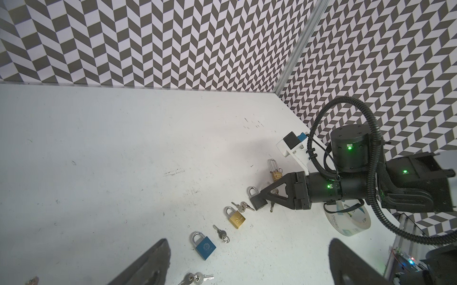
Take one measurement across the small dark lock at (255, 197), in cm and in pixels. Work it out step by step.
True size ≈ 5.3 cm
Opposite edges: (249, 187), (262, 207)
Size in pixels = √((262 − 249)² + (207 − 187)²) = 24 px
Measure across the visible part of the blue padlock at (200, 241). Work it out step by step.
True size ≈ 4.2 cm
Opposite edges: (193, 233), (210, 253)
Size in pixels = √((210 − 193)² + (253 − 233)²) = 26 px
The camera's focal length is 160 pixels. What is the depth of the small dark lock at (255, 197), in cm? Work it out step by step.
Depth = focal length × true size ÷ size in pixels = 160 × 5.3 ÷ 24 = 35.3 cm
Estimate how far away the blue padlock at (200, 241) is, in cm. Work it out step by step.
Depth = focal length × true size ÷ size in pixels = 160 × 4.2 ÷ 26 = 25.8 cm
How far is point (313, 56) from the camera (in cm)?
69.9
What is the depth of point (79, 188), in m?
0.26
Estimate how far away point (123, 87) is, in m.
0.45
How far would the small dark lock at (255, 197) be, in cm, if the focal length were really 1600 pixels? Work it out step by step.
Depth = focal length × true size ÷ size in pixels = 1600 × 5.3 ÷ 24 = 353.3 cm
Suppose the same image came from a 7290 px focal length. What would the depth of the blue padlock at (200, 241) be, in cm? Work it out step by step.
Depth = focal length × true size ÷ size in pixels = 7290 × 4.2 ÷ 26 = 1177.6 cm
